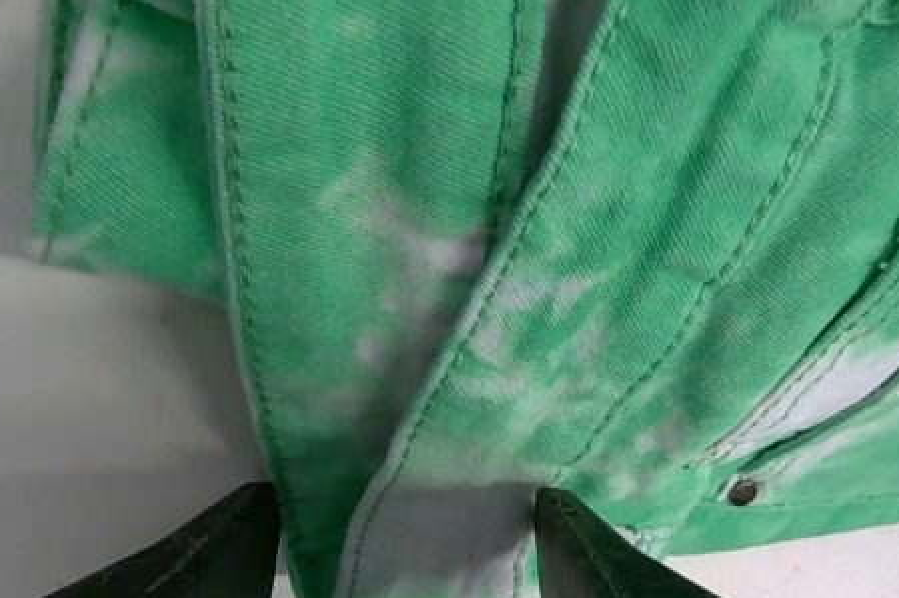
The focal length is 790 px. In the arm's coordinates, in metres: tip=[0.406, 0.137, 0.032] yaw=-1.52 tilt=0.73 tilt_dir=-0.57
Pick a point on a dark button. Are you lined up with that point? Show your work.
Dark button: pixel (743, 491)
Spot straight below the gripper: (405, 505)
Offset right in the image ≈ 0.084 m
Offset up in the image ≈ -0.011 m
Image right, in the arm's axes = (cos(yaw), sin(yaw)) = (cos(-1.52), sin(-1.52)) = (0.051, -0.999)
Image up, in the arm's axes = (-sin(yaw), cos(yaw)) = (0.999, 0.051)
Move = offset right * image right + offset up * image up = 0.084 * (0.051, -0.999) + (-0.011) * (0.999, 0.051) = (-0.007, -0.084) m
New position = tip + move = (0.406, 0.137) + (-0.007, -0.084) = (0.399, 0.053) m
Distance to move = sqrt((-0.007)^2 + (-0.084)^2) = 0.084 m
Lined up (within 0.02 m)? 0.084 >= 0.02, so no
